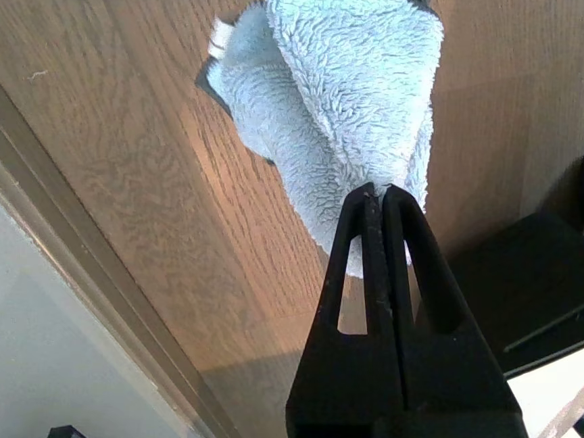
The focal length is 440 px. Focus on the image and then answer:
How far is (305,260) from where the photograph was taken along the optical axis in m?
0.564

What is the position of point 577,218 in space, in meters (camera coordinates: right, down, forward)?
(0.371, -0.001, 0.532)

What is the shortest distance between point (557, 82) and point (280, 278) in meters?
0.394

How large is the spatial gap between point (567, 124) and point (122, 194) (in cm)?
49.0

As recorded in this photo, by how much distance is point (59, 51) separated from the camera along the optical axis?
39.1cm

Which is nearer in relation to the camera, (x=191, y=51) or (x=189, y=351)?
(x=191, y=51)

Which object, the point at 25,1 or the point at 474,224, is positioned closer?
the point at 25,1

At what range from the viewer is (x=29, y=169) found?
0.429m

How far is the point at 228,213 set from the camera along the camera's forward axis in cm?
51.5

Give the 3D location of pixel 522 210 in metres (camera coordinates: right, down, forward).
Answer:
(0.289, -0.011, 0.521)

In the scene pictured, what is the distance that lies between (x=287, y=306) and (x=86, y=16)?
0.410 m

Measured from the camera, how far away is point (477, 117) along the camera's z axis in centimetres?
44.2

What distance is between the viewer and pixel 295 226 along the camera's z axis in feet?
1.747

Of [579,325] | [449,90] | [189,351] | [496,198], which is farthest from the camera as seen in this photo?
[189,351]

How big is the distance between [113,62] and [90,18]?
0.037 metres

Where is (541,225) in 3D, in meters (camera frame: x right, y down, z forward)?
(0.276, 0.007, 0.457)

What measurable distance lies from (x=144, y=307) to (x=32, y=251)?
0.182m

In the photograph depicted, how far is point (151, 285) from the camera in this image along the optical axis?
0.581 m

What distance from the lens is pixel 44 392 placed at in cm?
42.3

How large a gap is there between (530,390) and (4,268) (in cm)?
44.9

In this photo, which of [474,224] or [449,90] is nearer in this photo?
[449,90]

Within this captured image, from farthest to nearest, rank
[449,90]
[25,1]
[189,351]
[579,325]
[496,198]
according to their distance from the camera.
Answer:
[189,351]
[496,198]
[449,90]
[25,1]
[579,325]

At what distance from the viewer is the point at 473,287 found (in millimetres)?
448
